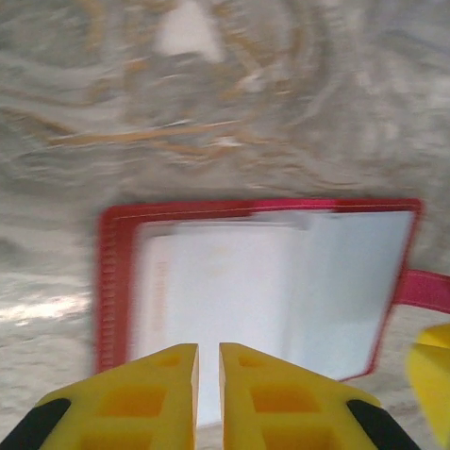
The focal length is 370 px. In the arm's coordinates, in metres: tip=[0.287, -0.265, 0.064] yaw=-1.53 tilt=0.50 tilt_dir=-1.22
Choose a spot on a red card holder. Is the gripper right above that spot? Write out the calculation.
Red card holder: pixel (420, 289)
Where the gripper would land: (148, 287)
Error right in the image ≈ 0.154 m
Error up in the image ≈ -0.035 m
Image right, in the arm's axes = (cos(yaw), sin(yaw)) = (cos(-1.53), sin(-1.53)) = (0.041, -0.999)
Image up, in the arm's axes = (-sin(yaw), cos(yaw)) = (0.999, 0.041)
Move = error right * image right + error up * image up = 0.154 * (0.041, -0.999) + (-0.035) * (0.999, 0.041) = (-0.029, -0.155) m
Goal = tip + move = (0.287, -0.265) + (-0.029, -0.155) = (0.258, -0.420) m
Length of the move = sqrt((-0.029)^2 + (-0.155)^2) = 0.158 m
Lined up (within 0.02 m)? 0.158 >= 0.02, so no
